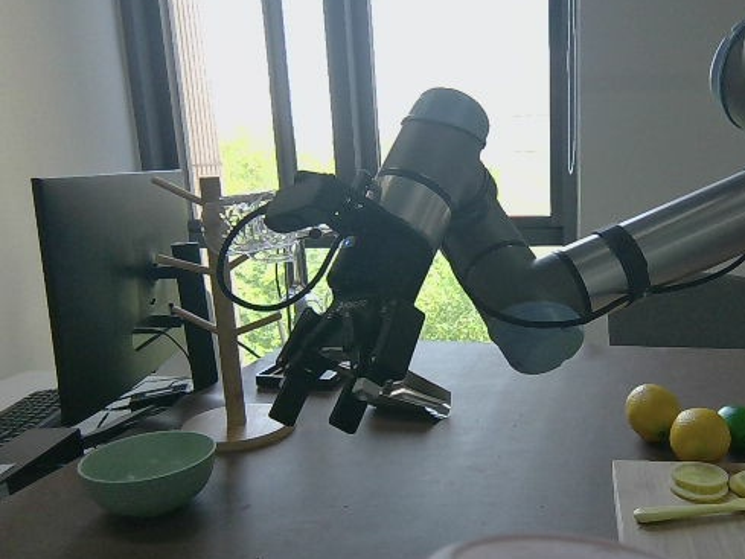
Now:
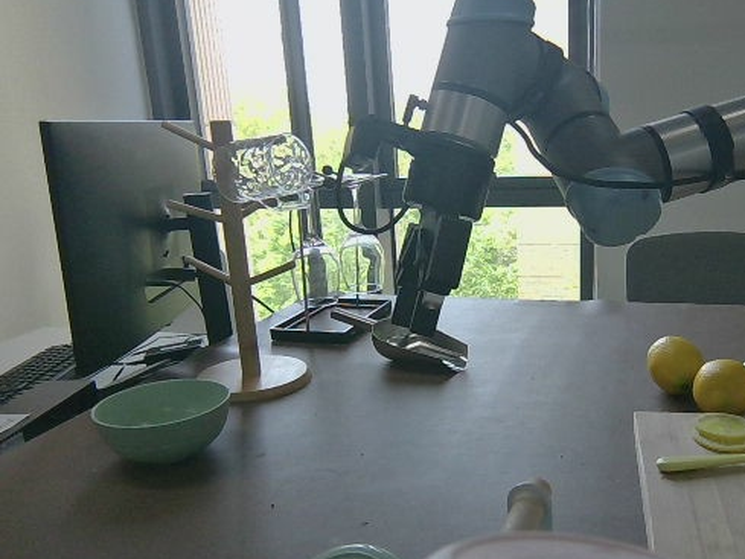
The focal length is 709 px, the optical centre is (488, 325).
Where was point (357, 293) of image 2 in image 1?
hidden
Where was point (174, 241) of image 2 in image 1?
[161, 289]
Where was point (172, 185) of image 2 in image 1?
[161, 232]
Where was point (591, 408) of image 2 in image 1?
[571, 457]
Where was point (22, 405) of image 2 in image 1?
[7, 455]
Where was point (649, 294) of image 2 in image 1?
[631, 335]
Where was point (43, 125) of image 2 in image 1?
[35, 182]
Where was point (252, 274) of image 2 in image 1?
[238, 325]
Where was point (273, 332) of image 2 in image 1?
[258, 379]
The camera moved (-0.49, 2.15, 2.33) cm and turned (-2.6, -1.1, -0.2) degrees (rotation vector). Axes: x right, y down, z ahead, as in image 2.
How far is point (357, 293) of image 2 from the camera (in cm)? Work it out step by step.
Same point in image 1: hidden, so can't triangulate
Estimated depth ≈ 135.1 cm
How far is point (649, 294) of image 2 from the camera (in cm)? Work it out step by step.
Same point in image 1: (631, 335)
Lens distortion: small
With the camera's turn undone = (631, 335) rotated by (2.6, 1.1, 0.2) degrees = (645, 303)
Shift in y = 303 - 294 = 9 px, too small to triangulate
Estimated depth ≈ 188.4 cm
